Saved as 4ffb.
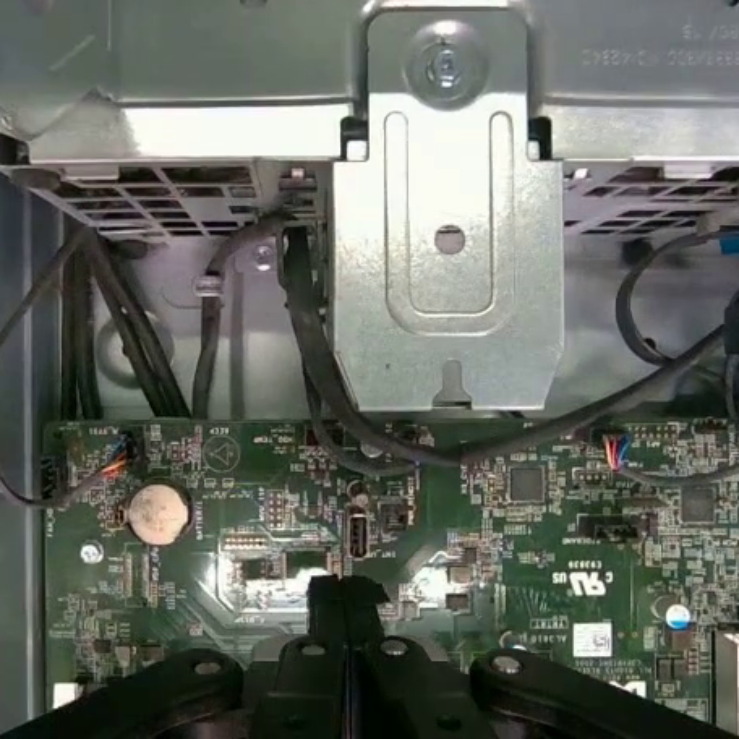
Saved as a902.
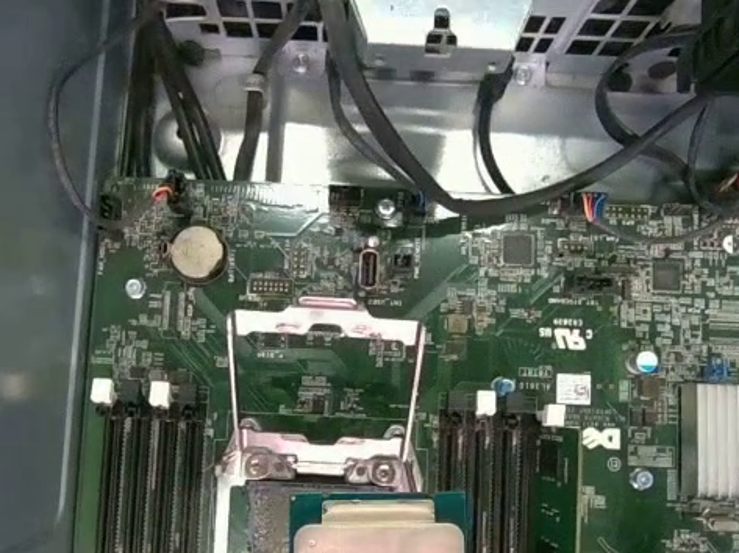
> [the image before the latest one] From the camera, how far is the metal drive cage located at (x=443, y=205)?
Approximately 134 millimetres.
